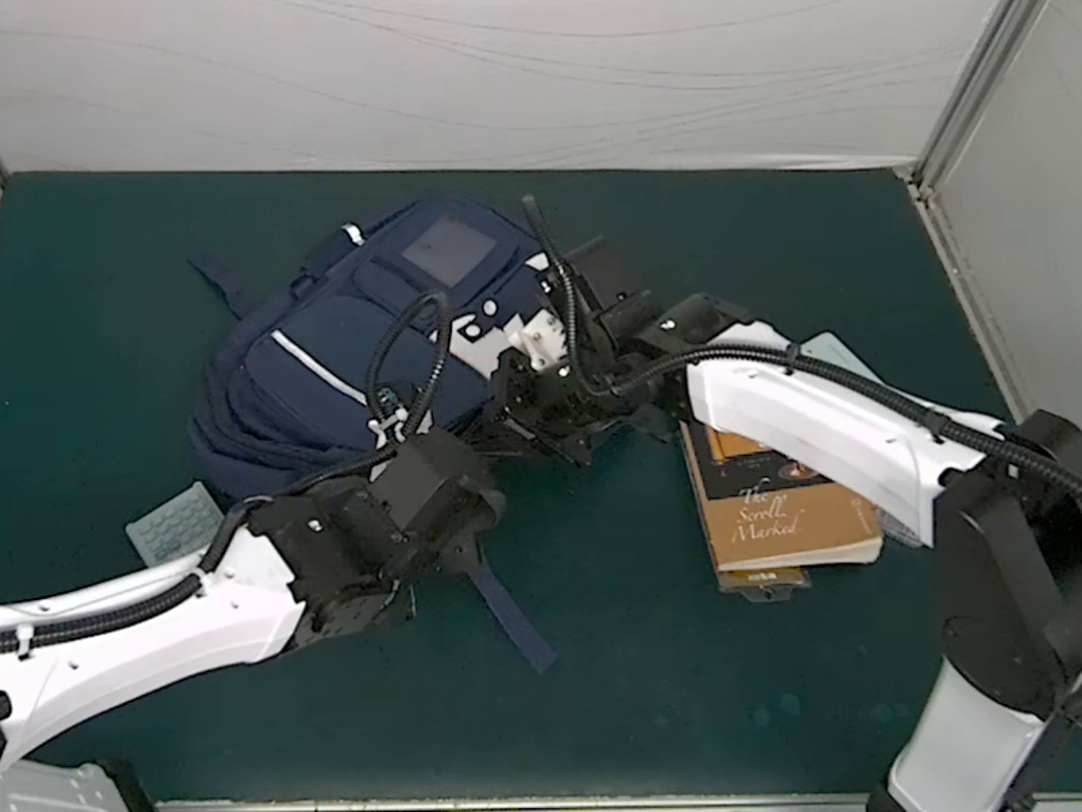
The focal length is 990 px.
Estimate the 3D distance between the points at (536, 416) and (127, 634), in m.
0.38
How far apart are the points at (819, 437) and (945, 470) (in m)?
0.07
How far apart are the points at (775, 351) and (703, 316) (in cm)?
6.7
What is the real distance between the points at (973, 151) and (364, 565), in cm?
99.2
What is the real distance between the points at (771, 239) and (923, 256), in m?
0.18
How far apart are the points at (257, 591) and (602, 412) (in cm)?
31.2
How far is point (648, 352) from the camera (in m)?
0.65
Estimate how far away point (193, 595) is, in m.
0.52
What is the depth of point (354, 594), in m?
0.59
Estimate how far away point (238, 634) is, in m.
0.53
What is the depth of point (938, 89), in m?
1.19
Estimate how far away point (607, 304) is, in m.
0.71
